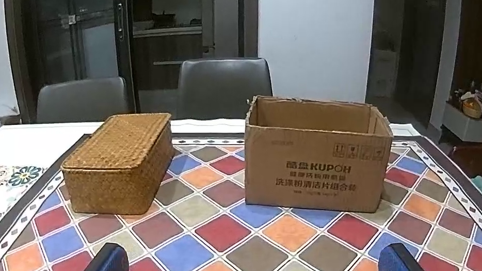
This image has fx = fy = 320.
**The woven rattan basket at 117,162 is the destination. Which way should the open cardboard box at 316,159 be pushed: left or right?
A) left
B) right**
A) left

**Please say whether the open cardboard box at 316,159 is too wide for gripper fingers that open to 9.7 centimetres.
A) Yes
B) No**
A) Yes

